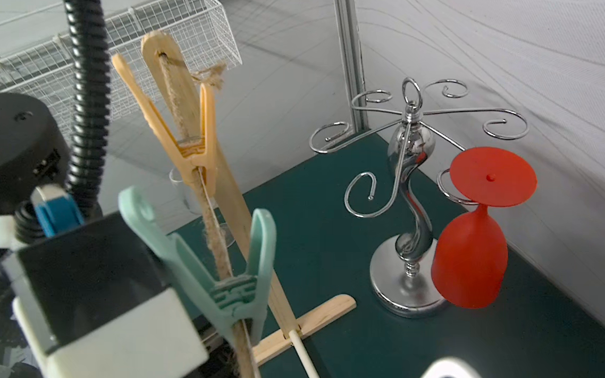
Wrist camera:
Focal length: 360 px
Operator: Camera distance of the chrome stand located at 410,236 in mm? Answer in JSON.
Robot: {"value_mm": 548}
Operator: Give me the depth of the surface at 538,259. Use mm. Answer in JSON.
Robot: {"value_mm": 576}
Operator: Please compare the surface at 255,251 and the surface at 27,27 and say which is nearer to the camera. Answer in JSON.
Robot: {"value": "surface at 255,251"}
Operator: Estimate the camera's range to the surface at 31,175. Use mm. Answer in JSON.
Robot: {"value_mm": 147}
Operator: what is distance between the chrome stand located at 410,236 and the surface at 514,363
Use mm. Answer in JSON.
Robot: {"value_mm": 221}
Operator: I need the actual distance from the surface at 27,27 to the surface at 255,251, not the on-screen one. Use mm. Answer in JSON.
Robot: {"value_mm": 649}
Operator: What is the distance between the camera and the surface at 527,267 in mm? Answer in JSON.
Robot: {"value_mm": 597}
